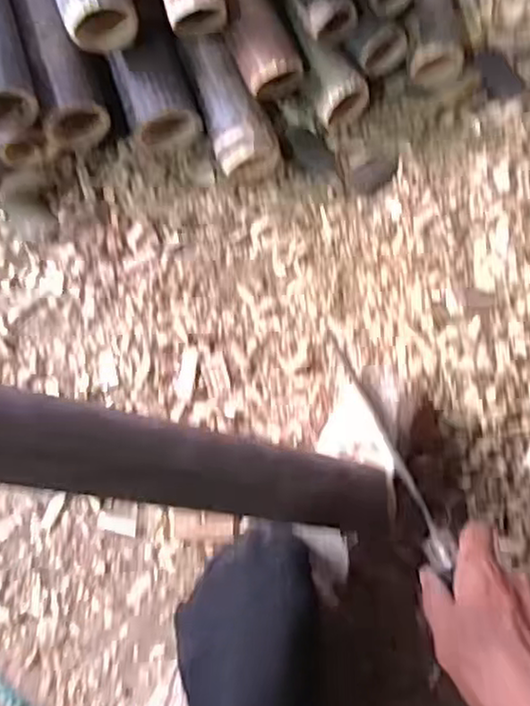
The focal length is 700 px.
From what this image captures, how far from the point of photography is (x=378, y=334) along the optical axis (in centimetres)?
64.8

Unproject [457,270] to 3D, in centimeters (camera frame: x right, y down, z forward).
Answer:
(18.5, -8.1, 65.1)

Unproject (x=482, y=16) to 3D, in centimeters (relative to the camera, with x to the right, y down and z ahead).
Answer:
(23.6, -36.5, 70.2)

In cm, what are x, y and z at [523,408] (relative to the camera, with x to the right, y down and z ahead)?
(23.0, 4.6, 61.6)

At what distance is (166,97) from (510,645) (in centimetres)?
51.8

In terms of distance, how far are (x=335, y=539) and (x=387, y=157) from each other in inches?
14.46

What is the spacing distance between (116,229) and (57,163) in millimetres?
101

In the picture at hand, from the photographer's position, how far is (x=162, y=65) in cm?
67.0

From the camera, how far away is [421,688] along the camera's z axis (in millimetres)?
593

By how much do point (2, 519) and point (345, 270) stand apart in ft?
1.226

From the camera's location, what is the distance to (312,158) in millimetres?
683

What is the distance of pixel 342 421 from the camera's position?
607mm

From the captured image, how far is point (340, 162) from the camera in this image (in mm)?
681

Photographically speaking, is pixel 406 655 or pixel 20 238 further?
pixel 20 238

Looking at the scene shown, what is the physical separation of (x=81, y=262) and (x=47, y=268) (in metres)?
0.033

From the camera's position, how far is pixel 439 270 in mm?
653

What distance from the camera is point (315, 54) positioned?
24.78 inches

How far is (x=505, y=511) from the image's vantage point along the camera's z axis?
606 millimetres

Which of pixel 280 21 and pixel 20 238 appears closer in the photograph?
pixel 280 21

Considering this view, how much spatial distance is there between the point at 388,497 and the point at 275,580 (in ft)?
0.339
